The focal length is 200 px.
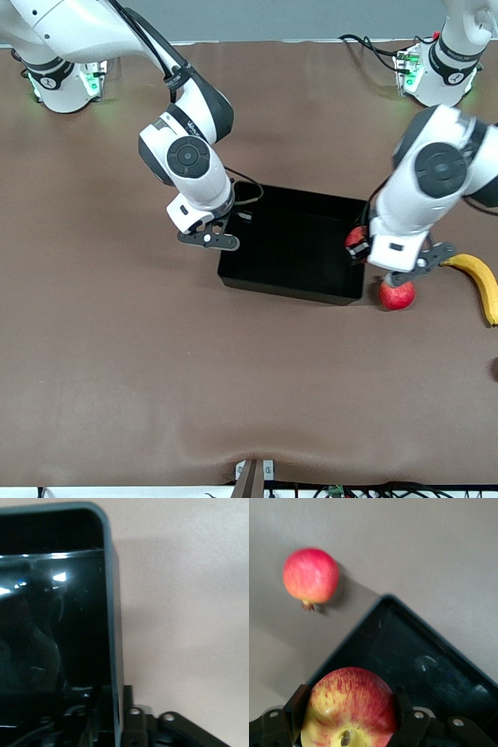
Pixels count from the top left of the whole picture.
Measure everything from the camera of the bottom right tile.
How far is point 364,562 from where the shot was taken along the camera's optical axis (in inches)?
12.51

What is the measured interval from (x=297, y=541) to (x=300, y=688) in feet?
0.82

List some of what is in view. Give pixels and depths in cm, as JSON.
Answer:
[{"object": "apple", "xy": [349, 705], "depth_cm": 12.1}]

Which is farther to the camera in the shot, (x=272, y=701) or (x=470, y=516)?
(x=272, y=701)

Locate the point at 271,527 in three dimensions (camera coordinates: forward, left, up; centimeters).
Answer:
(30.7, 16.0, 14.9)

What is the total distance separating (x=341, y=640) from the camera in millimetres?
342

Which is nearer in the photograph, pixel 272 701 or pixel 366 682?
pixel 366 682

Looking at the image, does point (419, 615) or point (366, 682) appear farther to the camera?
point (419, 615)

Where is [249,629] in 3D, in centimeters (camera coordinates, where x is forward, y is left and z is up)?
(33.9, 21.6, -1.1)

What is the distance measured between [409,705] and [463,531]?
0.946 feet

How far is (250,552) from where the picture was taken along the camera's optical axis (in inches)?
12.37

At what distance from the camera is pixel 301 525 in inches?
12.06

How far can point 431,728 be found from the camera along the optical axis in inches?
4.22

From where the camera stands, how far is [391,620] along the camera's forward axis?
1.100ft

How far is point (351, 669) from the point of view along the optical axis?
15.0 centimetres

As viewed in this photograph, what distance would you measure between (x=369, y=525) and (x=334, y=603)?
0.13 meters

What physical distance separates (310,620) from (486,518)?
0.31m

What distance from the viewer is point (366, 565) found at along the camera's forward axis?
1.045 ft
